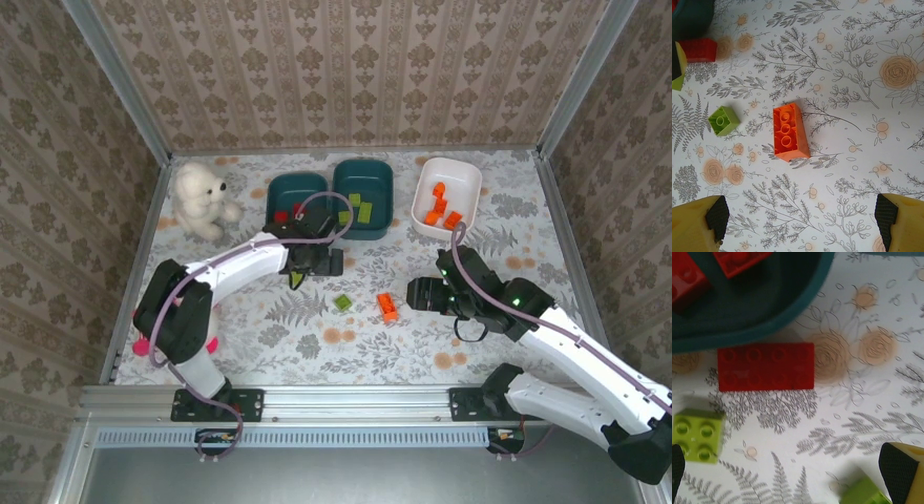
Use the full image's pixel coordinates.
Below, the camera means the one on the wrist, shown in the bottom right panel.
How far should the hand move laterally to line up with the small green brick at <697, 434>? 5.5 cm to the left
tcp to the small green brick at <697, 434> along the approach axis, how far Approximately 3.6 cm
